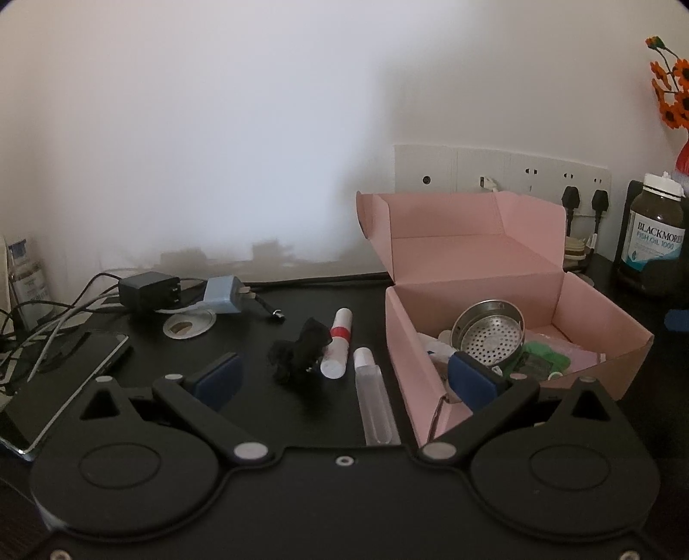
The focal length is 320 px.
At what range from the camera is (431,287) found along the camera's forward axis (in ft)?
0.76

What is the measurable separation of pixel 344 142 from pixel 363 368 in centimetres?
26.2

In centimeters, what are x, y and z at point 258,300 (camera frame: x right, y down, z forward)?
(-8.5, 2.0, 30.8)

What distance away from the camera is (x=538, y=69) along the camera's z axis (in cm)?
33.2

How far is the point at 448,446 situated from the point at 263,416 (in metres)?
0.16

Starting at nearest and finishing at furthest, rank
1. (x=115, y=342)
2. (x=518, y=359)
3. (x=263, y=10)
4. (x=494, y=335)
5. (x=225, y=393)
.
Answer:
(x=225, y=393)
(x=518, y=359)
(x=494, y=335)
(x=115, y=342)
(x=263, y=10)

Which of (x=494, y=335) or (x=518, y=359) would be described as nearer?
(x=518, y=359)

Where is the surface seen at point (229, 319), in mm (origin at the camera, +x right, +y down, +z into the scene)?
(-114, 38, 301)

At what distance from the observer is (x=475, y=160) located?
37.3 cm

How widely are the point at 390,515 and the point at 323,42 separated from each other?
41.0 cm

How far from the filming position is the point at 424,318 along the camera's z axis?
0.24 m

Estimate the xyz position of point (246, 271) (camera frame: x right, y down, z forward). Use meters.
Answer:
(-0.125, -0.011, 0.394)

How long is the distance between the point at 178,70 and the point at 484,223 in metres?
0.41

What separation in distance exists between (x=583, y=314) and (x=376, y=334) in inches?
7.25

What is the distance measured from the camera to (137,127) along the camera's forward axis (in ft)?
1.00

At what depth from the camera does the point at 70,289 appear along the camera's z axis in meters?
0.36

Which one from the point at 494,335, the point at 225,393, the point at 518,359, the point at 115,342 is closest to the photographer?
the point at 225,393

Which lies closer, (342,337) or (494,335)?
(494,335)

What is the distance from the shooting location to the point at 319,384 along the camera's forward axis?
0.713 ft

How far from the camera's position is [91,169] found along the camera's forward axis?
30.9 cm

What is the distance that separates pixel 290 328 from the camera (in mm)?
286

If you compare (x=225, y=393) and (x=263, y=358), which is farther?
(x=263, y=358)

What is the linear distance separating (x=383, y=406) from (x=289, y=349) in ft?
0.26
